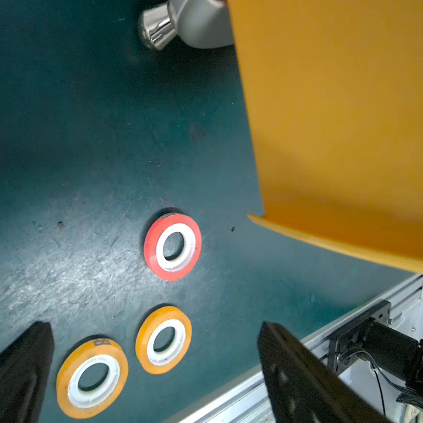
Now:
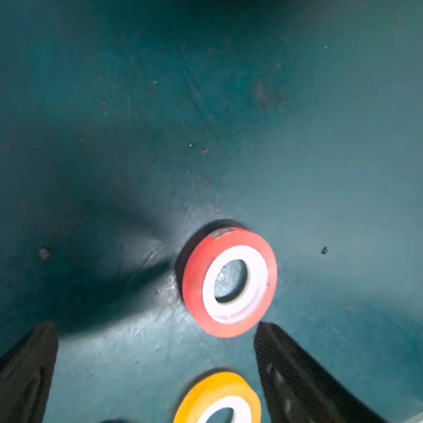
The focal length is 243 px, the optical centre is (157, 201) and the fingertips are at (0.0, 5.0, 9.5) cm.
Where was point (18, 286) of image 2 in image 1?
[44, 244]
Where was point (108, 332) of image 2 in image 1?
[97, 276]
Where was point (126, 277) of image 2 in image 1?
[109, 241]
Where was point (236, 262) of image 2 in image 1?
[177, 234]
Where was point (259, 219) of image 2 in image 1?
[192, 208]
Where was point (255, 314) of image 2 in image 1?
[187, 266]
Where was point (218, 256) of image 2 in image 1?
[165, 230]
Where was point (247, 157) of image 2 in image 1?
[184, 169]
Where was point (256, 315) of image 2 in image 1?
[188, 267]
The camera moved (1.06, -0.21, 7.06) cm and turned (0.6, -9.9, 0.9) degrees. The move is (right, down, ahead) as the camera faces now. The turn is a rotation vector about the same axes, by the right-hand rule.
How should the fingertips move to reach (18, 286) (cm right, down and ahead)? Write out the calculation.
Same point in image 1: (44, 244)
Lens distortion: small
With the camera's turn undone = (44, 244) rotated by (-0.6, 9.9, -0.9) degrees = (92, 245)
Shift in x = 92 - 18 = 74 px
Pixels from centre = 92 - 157 = -65 px
Depth = (focal length × move right - pixels from centre × move ahead) / shift = (243 × 1.06 - (-65) × 7.06) / 74 = (257.58 - (-458.9)) / 74 = 716.48 / 74 = 9.7 cm
Right of the camera ≈ -5.6 cm
Down from the camera ≈ 3.2 cm
From the fingertips = (right, down, depth) - fingertips = (-5.6, 3.2, 9.7) - (0.0, 5.0, 9.5) = (-5.6, -1.8, 0.2) cm
Would the fingertips close on that exact spot? no
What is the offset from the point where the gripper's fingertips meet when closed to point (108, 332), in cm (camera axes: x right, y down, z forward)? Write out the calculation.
Same point in image 1: (97, 276)
Lens distortion: small
With the camera's turn undone = (97, 276) rotated by (-0.6, 9.9, -0.9) degrees = (141, 277)
Shift in y = 277 - 332 = -55 px
Pixels from centre = 277 - 201 = 76 px
Depth = (focal length × move down - pixels from centre × move ahead) / shift = (243 × (-0.21) - 76 × 7.06) / (-55) = (-51.03 - 536.56) / (-55) = -587.59 / (-55) = 10.7 cm
Right of the camera ≈ -2.1 cm
Down from the camera ≈ 5.4 cm
From the fingertips = (right, down, depth) - fingertips = (-2.1, 5.4, 10.7) - (0.0, 5.0, 9.5) = (-2.1, 0.4, 1.2) cm
Would the fingertips close on that exact spot? maybe
